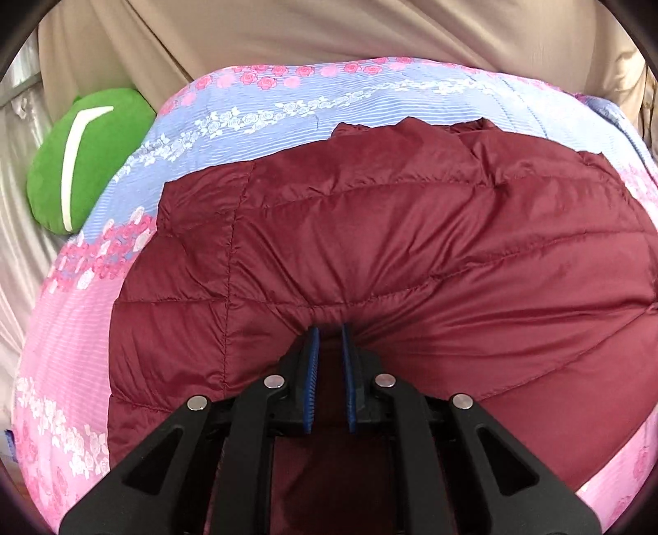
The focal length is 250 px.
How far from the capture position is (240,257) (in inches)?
5.34

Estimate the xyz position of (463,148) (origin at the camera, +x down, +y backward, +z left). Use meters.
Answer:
(-0.086, -0.148, -0.097)

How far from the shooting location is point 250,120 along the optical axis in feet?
1.128

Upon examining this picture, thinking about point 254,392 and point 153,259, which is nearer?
point 254,392

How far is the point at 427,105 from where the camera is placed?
27.5 cm

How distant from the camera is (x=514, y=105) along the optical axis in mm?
261

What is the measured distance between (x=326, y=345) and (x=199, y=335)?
7.0cm

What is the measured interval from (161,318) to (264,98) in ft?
1.311

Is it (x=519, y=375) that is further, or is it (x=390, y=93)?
(x=390, y=93)

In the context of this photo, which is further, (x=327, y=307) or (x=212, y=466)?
(x=327, y=307)

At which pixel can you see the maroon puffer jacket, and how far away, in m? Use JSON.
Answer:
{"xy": [370, 230], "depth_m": 0.130}

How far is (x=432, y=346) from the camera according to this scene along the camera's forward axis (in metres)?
0.108

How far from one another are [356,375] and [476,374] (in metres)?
0.065

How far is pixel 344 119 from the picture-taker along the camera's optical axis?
29.6 centimetres

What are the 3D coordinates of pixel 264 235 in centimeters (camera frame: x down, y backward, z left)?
(-1.9, -14.0, 3.7)

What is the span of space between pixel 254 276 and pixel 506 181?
173mm

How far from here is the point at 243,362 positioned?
4.63 inches

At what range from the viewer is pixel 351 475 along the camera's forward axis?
8.5 centimetres
